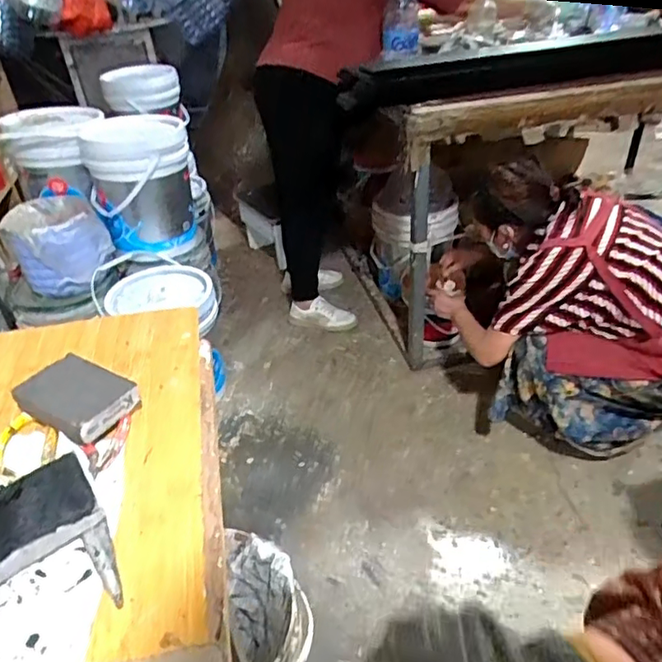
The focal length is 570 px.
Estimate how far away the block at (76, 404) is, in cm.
54.7
